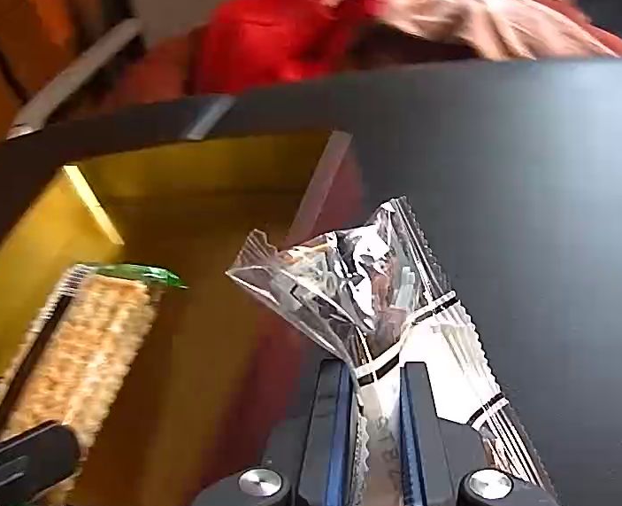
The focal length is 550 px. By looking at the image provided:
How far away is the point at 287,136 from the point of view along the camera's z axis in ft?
1.246

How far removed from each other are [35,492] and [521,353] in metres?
0.225

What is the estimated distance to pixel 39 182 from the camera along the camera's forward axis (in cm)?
63.7

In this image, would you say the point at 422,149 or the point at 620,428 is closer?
the point at 620,428

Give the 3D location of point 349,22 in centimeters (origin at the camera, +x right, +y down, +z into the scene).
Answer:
(4.7, -30.3, 67.5)

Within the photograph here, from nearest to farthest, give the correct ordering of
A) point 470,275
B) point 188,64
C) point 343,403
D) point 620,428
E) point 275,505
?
point 275,505 → point 343,403 → point 620,428 → point 470,275 → point 188,64

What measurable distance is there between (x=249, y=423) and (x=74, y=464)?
0.322 ft

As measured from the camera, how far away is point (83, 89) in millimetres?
1239

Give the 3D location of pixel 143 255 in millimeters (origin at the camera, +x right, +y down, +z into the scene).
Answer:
(-134, 3, 421)

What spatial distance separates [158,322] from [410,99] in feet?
0.938

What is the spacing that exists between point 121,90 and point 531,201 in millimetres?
830

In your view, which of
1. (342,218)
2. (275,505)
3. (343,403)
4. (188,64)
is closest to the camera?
(275,505)

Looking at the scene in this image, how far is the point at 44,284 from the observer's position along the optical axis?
0.438 metres

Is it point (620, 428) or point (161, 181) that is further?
point (161, 181)

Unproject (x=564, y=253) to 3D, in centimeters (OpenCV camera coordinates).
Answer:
(14.7, 0.1, 29.2)

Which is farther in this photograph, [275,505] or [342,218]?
[342,218]

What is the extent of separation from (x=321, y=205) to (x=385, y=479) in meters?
0.220

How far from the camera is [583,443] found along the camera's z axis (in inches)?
8.35

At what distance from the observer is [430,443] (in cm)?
8.7

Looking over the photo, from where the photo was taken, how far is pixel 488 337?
0.272m

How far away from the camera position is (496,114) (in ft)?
1.350

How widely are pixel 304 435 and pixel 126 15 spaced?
1.394 metres

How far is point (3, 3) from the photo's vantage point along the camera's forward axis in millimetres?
1316
